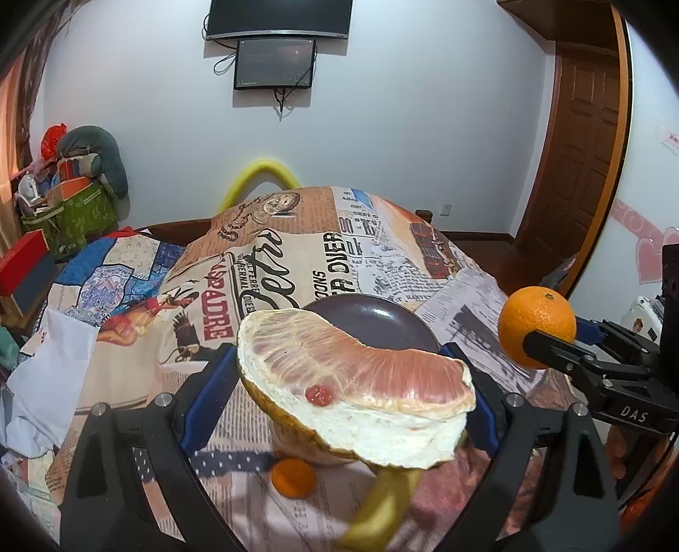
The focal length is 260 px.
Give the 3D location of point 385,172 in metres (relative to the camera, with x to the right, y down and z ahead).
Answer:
(0.275, -0.629, 1.524)

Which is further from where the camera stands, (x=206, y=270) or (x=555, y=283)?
(x=555, y=283)

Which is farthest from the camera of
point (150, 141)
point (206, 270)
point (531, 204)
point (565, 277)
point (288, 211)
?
point (531, 204)

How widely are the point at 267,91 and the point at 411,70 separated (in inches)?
32.77

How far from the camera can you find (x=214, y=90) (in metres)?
0.996

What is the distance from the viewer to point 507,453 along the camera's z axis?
0.148 ft

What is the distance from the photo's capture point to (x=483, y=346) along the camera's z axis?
0.329 meters

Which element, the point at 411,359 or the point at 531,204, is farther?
the point at 531,204

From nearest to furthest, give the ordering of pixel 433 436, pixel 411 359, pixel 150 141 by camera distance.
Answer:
pixel 433 436, pixel 411 359, pixel 150 141

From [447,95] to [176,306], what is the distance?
1.755m

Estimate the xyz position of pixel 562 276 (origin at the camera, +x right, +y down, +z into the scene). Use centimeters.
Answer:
(146.0, 1.5, 125.6)

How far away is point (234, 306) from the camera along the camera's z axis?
13.81 inches

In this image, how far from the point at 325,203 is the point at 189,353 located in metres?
0.489

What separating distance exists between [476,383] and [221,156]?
59.45 inches

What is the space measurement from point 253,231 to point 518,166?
2.171 metres

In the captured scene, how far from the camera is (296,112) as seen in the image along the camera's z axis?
1.190 metres

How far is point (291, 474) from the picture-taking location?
6.23 inches

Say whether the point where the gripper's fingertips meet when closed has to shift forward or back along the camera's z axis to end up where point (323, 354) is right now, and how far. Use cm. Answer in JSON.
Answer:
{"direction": "back", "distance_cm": 3.9}

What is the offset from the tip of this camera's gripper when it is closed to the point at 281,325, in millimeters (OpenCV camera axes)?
(-26, -12, -18)

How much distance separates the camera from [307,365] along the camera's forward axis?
0.285 feet

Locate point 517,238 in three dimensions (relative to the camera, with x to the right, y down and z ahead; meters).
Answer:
(1.608, -0.323, 1.965)

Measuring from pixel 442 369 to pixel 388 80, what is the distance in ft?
5.189

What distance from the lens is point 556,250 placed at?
61.16 inches

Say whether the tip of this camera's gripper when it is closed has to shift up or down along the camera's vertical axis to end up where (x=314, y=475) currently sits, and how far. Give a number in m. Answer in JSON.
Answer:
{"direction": "down", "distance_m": 0.128}

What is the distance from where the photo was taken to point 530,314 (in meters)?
0.138

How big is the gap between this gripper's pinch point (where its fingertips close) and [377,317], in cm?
22.6

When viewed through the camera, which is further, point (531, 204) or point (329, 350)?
point (531, 204)
